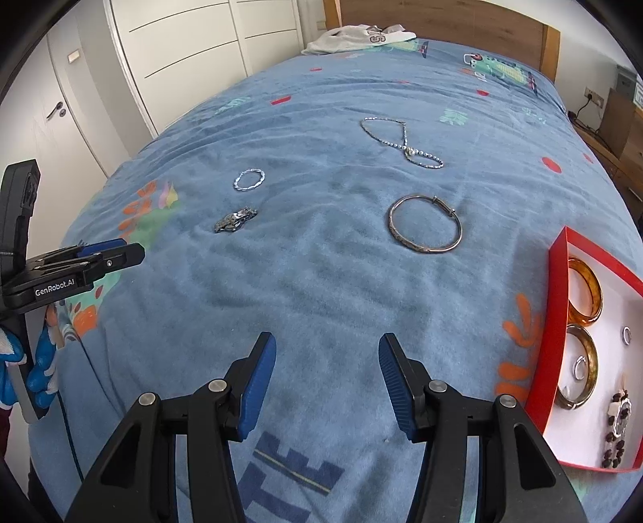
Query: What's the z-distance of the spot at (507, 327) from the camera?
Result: 146 millimetres
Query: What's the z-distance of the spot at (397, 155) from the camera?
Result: 267 millimetres
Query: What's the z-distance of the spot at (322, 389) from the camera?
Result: 149 millimetres
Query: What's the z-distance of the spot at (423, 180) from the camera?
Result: 238 millimetres
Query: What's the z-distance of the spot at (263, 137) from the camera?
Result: 332 millimetres
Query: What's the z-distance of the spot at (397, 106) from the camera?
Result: 359 millimetres
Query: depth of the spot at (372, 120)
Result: 326 millimetres
